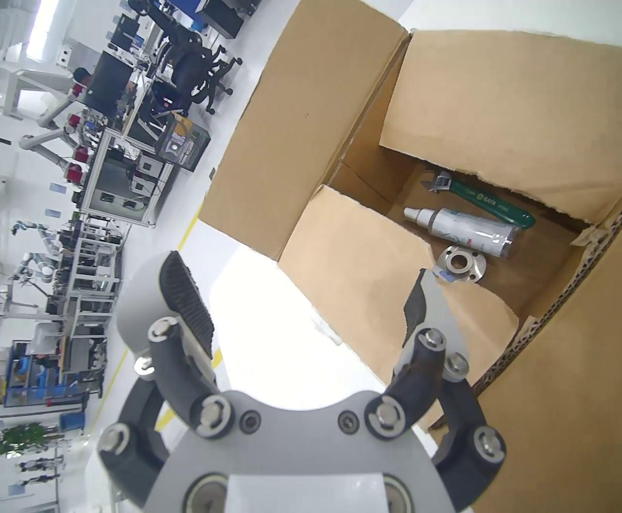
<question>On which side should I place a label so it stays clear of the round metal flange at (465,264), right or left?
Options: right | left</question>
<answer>left</answer>
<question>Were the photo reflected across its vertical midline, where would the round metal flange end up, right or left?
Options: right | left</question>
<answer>left</answer>
